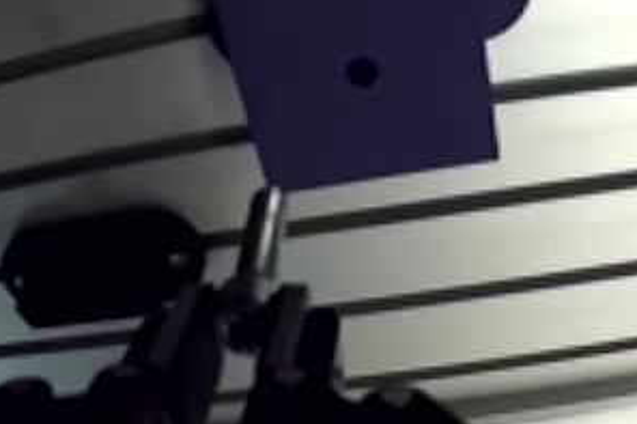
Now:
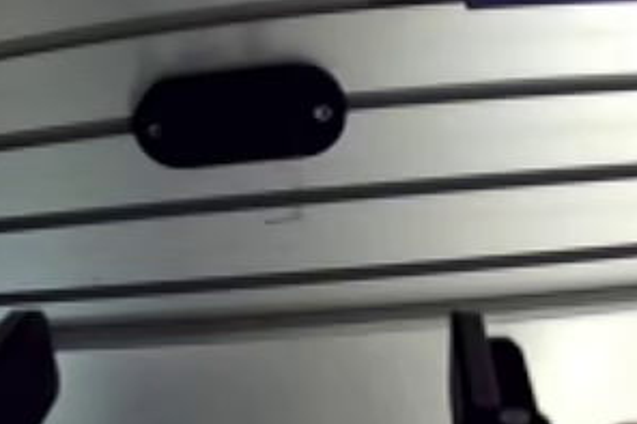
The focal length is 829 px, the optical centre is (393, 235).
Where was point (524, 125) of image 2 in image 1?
[402, 250]
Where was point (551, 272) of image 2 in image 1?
[460, 381]
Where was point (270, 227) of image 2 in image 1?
hidden
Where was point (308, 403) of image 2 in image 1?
out of view
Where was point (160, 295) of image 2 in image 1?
hidden
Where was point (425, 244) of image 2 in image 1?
hidden
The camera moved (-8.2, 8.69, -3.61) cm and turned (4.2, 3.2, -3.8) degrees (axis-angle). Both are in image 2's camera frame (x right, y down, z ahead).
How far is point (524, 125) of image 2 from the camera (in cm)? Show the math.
Match in image 1: (402, 250)
Lens distortion: small
With the camera's turn undone = (402, 250) rotated by (-4.2, -3.2, 3.8) degrees = (353, 310)
Shift in y = 310 − 125 = 185 px
Pixels from centre = 310 − 235 = 75 px
Depth = (focal length × move down − pixels from centre × move ahead) ÷ shift = (829 × 8.69 − 75 × (-3.61)) ÷ 185 = (7204.01 − (-270.75)) ÷ 185 = 7474.76 ÷ 185 = 40.4 cm
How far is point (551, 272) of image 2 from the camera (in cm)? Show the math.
Match in image 1: (460, 381)
Lens distortion: small
With the camera's turn undone = (460, 381) rotated by (-4.2, -3.2, 3.8) degrees = (402, 447)
Shift in y = 447 − 272 = 175 px
Pixels from centre = 447 − 235 = 212 px
Depth = (focal length × move down − pixels from centre × move ahead) ÷ shift = (829 × 8.69 − 212 × (-3.61)) ÷ 175 = (7204.01 − (-765.32)) ÷ 175 = 7969.33 ÷ 175 = 45.5 cm
